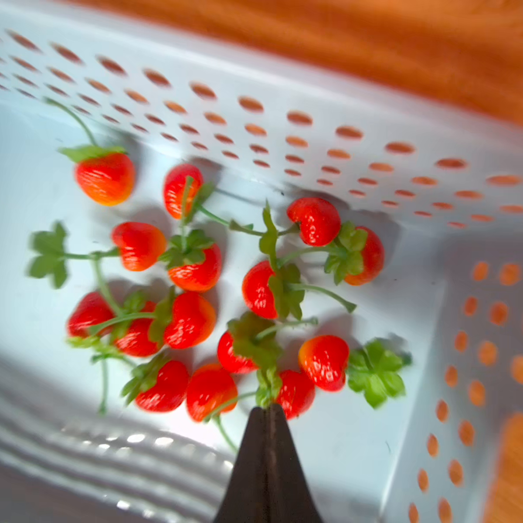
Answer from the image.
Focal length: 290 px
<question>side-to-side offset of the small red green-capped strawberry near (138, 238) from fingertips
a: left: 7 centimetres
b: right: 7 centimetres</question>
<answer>a: left: 7 centimetres</answer>
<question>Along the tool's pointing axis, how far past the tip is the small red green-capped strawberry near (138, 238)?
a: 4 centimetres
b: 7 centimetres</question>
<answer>b: 7 centimetres</answer>
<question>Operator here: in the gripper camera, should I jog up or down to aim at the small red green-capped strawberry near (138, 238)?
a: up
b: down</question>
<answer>a: up</answer>
